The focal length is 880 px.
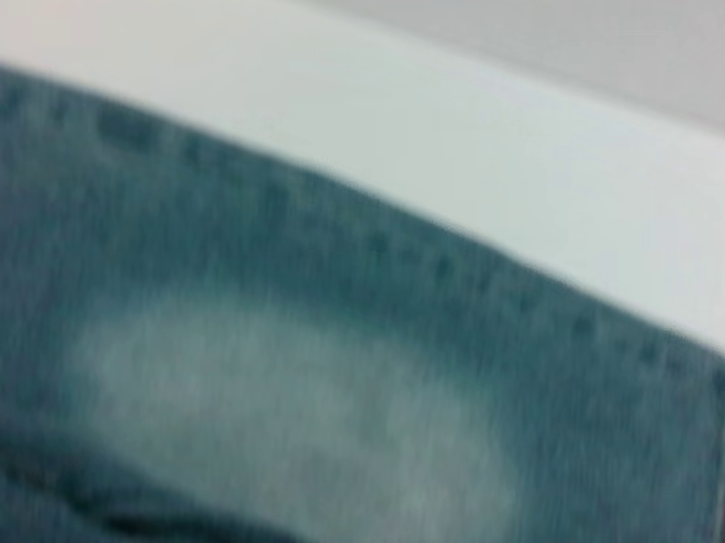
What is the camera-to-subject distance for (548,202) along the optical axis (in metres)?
0.394

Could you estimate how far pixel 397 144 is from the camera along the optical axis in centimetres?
40.6

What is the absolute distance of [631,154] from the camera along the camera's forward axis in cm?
41.9

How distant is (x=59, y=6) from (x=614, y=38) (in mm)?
269

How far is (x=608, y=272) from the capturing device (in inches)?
14.76

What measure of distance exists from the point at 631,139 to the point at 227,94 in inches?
7.60

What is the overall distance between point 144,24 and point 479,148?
17.4 cm

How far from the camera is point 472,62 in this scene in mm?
447

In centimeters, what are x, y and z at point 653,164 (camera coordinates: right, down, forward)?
(13.7, -5.0, 41.5)

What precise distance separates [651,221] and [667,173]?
0.108 feet

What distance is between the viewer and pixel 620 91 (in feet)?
1.459

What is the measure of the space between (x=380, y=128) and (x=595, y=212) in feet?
0.347

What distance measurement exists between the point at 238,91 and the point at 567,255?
0.555 ft

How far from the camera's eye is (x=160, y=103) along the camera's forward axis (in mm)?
406

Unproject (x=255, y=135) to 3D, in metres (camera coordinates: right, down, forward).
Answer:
(-0.048, -0.061, 0.399)

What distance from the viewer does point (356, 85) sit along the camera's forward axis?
0.428m

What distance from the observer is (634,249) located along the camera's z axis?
15.11 inches

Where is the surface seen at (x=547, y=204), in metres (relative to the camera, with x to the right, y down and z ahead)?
(0.082, -0.030, 0.394)
